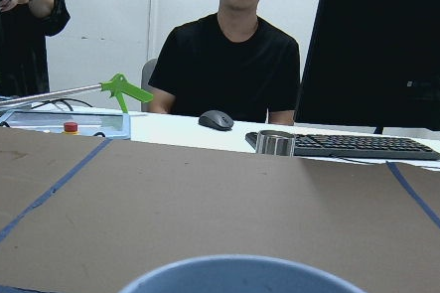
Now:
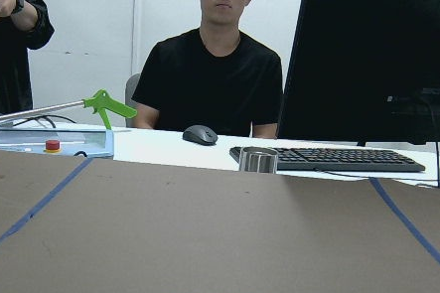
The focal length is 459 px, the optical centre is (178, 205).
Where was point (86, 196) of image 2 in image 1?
[106, 174]
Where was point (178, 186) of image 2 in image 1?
[195, 166]
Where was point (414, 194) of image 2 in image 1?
[431, 178]
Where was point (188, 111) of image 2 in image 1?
[204, 97]
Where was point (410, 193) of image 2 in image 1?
[427, 177]
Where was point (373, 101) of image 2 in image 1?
[393, 86]
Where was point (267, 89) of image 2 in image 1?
[284, 75]
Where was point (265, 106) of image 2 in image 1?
[282, 93]
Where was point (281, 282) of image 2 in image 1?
[297, 257]
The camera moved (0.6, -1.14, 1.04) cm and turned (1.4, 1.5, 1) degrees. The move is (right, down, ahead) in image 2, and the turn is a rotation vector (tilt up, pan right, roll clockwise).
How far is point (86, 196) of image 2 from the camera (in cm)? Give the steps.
Same point in image 1: (106, 174)
Lens distortion: small
Corrected for the turn = (106, 174) rotated by (-1.4, -1.5, -1) degrees = (93, 187)
Shift in y = 187 − 196 = -9 px, too small to triangulate
Estimated depth ≈ 52.9 cm
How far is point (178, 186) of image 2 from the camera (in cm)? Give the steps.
Same point in image 1: (195, 166)
Lens distortion: small
Corrected for the turn = (195, 166) rotated by (-1.4, -1.5, -1) degrees = (182, 177)
Shift in y = 177 − 186 = -9 px, too small to triangulate
Estimated depth ≈ 58.3 cm
